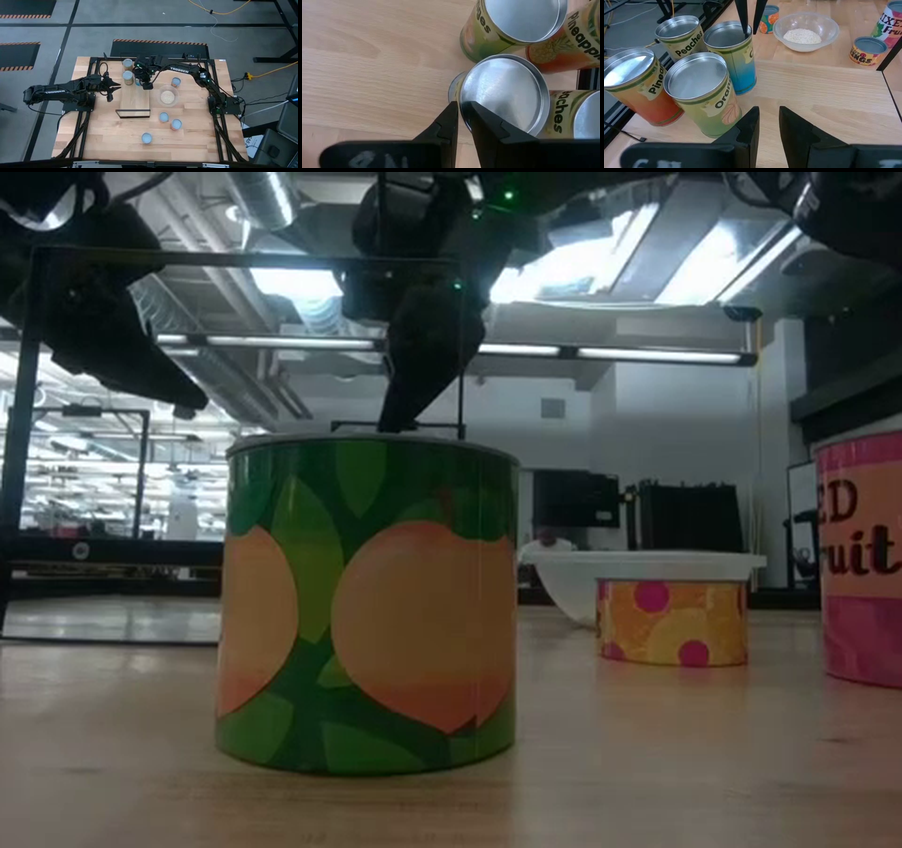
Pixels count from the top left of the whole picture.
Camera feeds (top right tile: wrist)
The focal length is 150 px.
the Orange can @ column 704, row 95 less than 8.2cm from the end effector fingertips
yes
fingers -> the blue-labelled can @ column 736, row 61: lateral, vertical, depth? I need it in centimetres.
3.4cm left; 1.7cm up; 10.7cm forward
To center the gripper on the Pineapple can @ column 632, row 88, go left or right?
left
